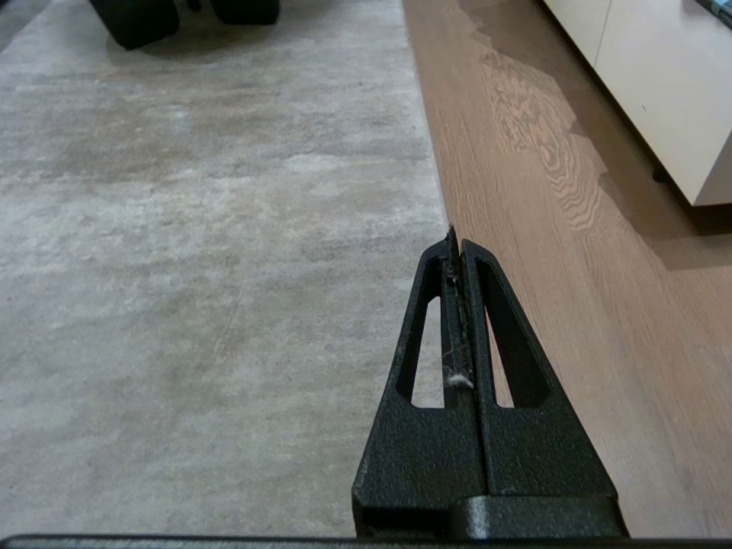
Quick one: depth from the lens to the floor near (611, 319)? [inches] 34.5 inches.
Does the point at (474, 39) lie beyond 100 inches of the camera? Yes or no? No.
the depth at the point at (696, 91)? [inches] 33.9 inches.
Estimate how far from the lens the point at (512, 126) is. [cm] 131.9 centimeters.
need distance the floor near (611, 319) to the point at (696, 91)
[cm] 45.6 centimeters.
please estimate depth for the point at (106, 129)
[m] 1.463 meters.
